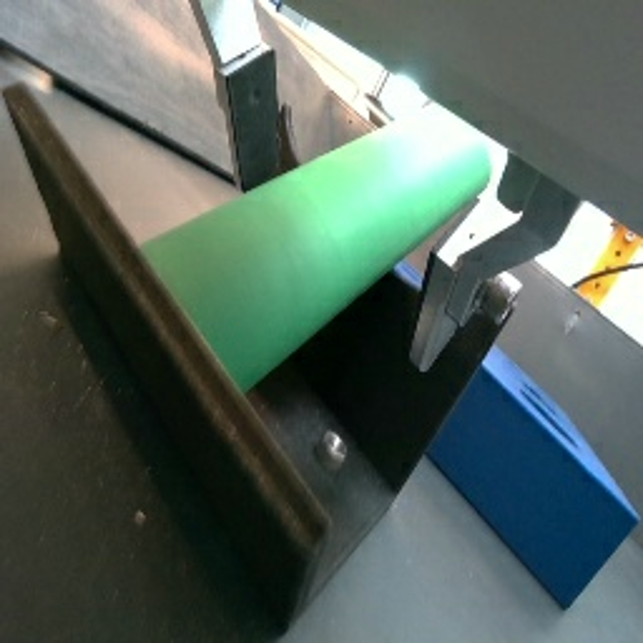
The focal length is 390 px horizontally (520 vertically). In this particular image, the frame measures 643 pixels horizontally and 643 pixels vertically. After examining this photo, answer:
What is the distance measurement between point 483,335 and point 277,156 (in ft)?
0.311

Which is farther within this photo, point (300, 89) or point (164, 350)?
point (300, 89)

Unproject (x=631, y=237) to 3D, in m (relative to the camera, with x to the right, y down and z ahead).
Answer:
(0.425, -0.084, 0.519)

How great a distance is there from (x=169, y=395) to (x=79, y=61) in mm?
275

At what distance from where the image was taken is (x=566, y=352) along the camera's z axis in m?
0.496

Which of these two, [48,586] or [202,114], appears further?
[202,114]

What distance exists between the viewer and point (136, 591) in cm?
7.7

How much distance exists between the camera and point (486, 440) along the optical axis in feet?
0.688

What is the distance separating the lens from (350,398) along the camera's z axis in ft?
0.528

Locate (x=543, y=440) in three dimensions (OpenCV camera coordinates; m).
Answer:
(0.117, 0.046, 0.198)

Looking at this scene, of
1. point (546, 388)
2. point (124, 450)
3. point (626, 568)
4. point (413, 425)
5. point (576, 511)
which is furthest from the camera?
point (546, 388)

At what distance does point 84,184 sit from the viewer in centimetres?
8.8

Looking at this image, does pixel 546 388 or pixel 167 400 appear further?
pixel 546 388

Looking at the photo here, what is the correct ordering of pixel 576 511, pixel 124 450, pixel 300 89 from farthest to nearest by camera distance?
pixel 300 89 > pixel 576 511 > pixel 124 450

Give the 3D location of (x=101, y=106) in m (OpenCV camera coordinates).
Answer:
(-0.159, -0.120, 0.290)

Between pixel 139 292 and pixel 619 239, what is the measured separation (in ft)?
2.110

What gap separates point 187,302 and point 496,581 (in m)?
0.163

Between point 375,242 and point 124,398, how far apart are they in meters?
0.086

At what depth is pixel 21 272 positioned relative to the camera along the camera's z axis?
0.390 feet

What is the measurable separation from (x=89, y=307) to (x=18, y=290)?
0.019m

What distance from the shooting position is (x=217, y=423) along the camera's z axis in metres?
0.067

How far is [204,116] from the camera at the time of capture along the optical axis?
14.89 inches

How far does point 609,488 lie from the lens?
0.618 feet
